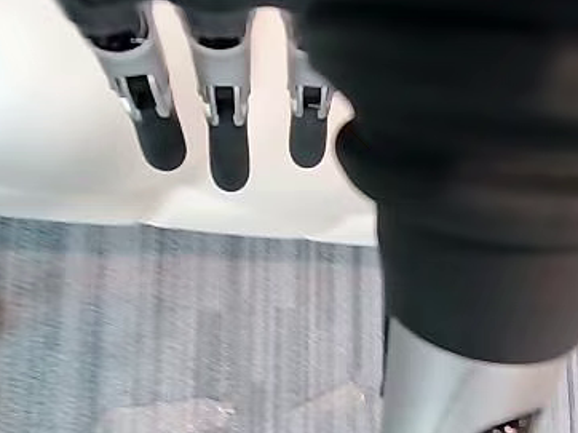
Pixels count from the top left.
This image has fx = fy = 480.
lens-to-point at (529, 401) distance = 67 millimetres
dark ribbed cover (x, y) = (503, 61)
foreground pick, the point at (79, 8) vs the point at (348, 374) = the point at (79, 8)
